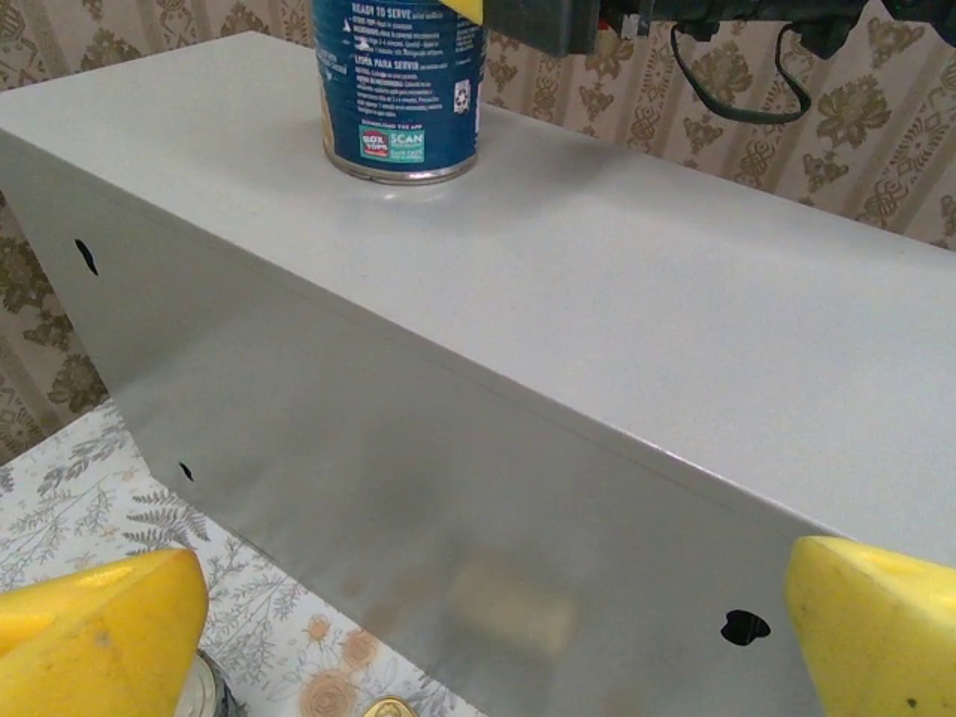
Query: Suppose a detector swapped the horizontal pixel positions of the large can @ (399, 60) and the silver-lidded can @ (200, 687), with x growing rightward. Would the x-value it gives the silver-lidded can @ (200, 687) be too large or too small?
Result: too large
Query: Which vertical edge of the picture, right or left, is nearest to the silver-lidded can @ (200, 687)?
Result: left
